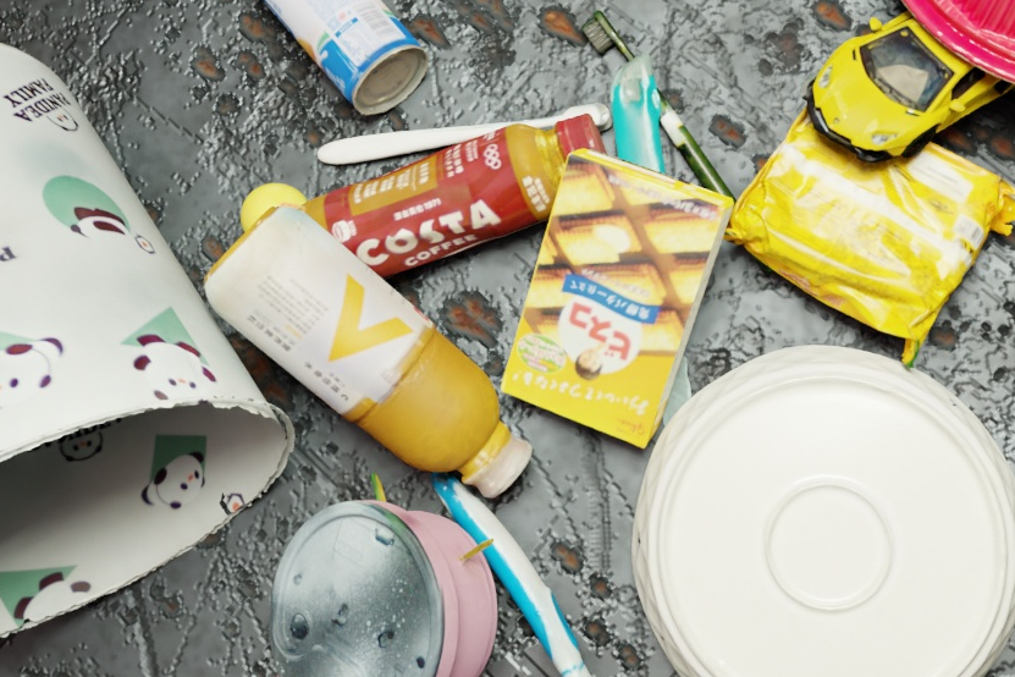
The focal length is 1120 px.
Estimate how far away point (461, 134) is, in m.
0.65
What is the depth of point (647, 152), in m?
0.62
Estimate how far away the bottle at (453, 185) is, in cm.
62.9
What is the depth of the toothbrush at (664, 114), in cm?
63.7
